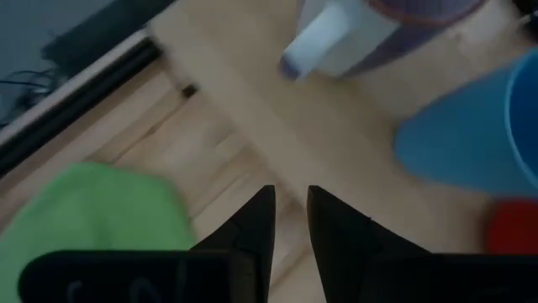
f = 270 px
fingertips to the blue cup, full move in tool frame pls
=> 3.6 in to the right / 0.5 in up / 1.5 in forward.
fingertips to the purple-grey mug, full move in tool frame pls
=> 1.2 in to the right / 2.6 in up / 1.8 in forward.
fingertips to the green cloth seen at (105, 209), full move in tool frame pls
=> 7.8 in to the left / 4.2 in down / 6.6 in forward.
